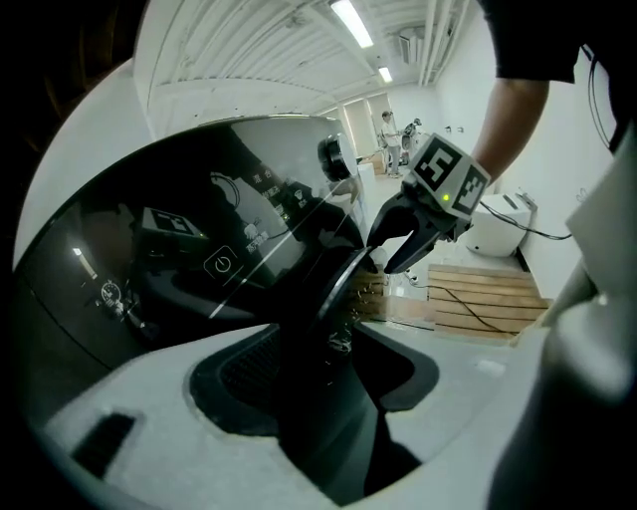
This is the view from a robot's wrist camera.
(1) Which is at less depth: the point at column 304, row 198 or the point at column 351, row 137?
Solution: the point at column 304, row 198
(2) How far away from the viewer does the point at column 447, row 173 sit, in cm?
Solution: 12.0cm
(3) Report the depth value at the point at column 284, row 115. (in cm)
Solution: 11.2cm
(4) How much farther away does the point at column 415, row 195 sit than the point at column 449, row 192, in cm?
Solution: 6.2cm
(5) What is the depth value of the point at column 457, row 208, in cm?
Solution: 12.3cm
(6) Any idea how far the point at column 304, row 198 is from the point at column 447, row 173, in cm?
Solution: 15.4cm
